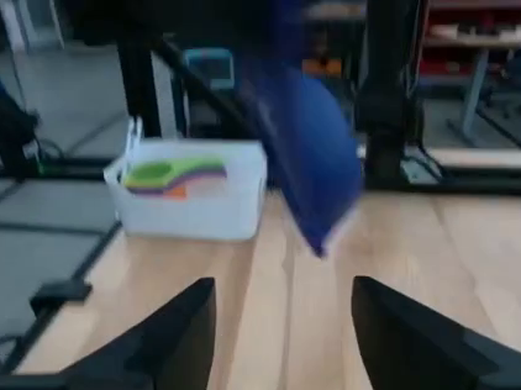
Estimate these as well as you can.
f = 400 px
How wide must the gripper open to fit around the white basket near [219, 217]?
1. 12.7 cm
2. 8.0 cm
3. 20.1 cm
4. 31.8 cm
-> 3.
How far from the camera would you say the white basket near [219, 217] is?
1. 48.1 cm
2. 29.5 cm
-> 1.
